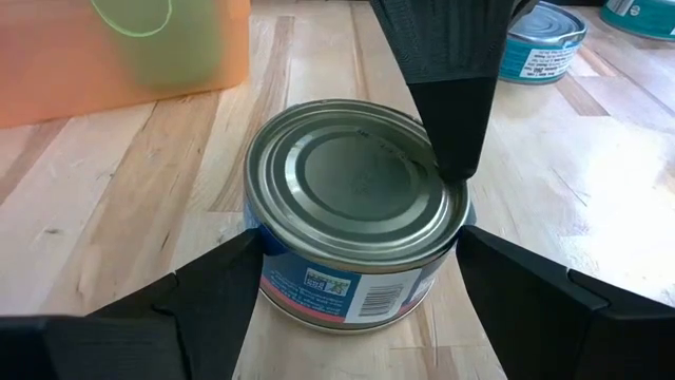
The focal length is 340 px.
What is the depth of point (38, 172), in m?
0.176
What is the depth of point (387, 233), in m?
0.102
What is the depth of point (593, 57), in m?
0.294
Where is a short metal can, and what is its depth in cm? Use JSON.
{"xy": [348, 181], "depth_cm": 11.5}
